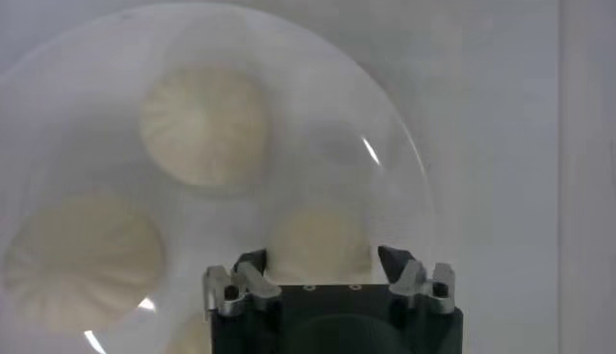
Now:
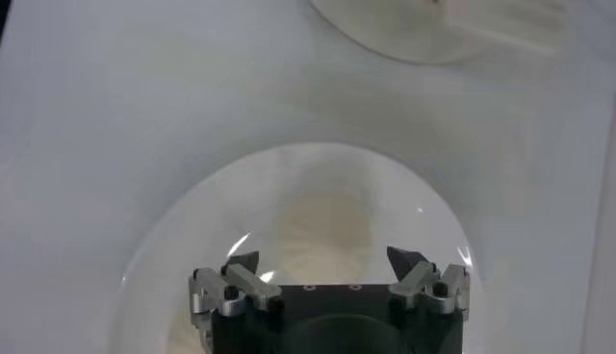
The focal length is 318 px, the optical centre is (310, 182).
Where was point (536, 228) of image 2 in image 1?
[487, 102]
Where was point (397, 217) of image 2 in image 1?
[304, 97]
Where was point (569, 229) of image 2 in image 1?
[526, 101]
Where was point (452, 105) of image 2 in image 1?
out of view
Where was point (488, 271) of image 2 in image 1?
[435, 158]
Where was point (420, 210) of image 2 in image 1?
[329, 83]
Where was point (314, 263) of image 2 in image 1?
[205, 165]
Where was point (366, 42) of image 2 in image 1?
out of view
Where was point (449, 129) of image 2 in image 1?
out of view
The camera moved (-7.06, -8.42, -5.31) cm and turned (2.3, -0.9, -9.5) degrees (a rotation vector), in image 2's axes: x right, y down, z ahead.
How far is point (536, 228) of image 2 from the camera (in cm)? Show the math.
In image 1: (487, 102)
Lens distortion: small
Without the rotation = (487, 102) rotated by (-2.3, 0.9, 9.5) degrees = (502, 145)
Parallax in y = 145 − 228 = -83 px
Pixels from centre = 145 − 182 = -37 px
Depth = (focal length × move down − pixels from centre × move ahead) ÷ parallax = (318 × (-8.42) − (-37) × (-5.31)) ÷ (-83) = (-2677.56 − 196.47) ÷ (-83) = -2874.03 ÷ (-83) = 34.6 cm
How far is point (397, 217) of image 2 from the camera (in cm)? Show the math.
In image 1: (304, 97)
Lens distortion: small
Without the rotation = (304, 97) rotated by (-2.3, 0.9, 9.5) degrees = (322, 111)
Parallax in y = 111 − 217 = -106 px
Pixels from centre = 111 − 182 = -71 px
Depth = (focal length × move down − pixels from centre × move ahead) ÷ parallax = (318 × (-8.42) − (-71) × (-5.31)) ÷ (-106) = (-2677.56 − 377.01) ÷ (-106) = -3054.57 ÷ (-106) = 28.8 cm
